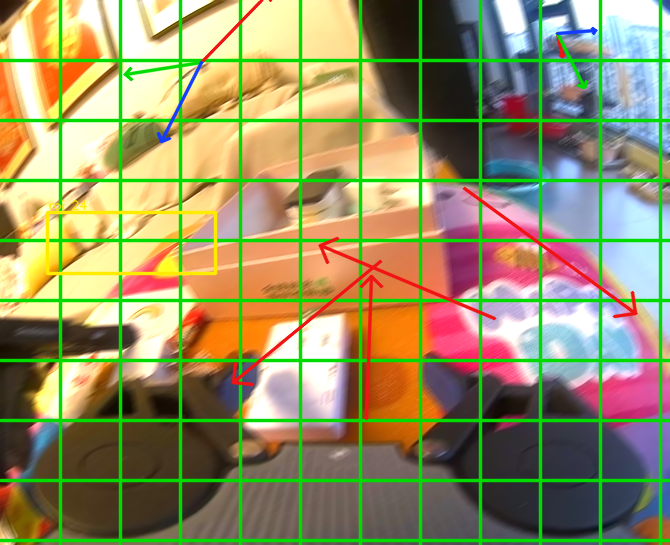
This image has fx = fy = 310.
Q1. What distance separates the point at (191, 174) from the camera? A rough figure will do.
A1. 107 cm

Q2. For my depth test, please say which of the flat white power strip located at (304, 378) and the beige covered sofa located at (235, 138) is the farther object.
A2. the beige covered sofa

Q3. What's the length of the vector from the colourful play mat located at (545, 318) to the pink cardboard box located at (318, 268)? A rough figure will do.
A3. 15 cm

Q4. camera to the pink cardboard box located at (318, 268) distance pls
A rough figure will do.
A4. 20 cm

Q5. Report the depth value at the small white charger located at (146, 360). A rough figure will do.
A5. 17 cm

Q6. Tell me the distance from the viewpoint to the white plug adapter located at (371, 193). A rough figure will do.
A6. 31 cm

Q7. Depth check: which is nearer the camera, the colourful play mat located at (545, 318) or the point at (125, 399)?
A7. the point at (125, 399)

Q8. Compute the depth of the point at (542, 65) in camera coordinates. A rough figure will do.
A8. 162 cm

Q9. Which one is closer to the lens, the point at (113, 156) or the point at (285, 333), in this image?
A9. the point at (285, 333)

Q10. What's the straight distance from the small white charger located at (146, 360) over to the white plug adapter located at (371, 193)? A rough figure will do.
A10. 25 cm

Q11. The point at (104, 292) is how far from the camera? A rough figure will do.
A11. 68 cm

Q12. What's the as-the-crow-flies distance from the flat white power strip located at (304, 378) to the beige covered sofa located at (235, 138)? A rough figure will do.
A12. 43 cm

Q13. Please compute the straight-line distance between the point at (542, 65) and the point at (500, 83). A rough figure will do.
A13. 104 cm

